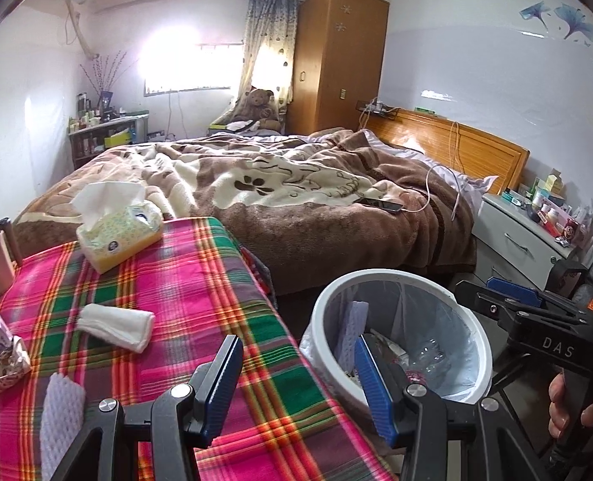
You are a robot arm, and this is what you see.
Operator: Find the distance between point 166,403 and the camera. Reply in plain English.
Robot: 6.4 cm from the camera.
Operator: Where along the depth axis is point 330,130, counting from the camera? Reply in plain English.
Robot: 197.6 cm.
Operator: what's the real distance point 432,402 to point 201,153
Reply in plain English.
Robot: About 128.1 cm, straight-line.
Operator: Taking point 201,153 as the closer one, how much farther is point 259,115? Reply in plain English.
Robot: Roughly 121.1 cm.
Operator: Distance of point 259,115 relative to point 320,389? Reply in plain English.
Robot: Roughly 258.1 cm in a straight line.
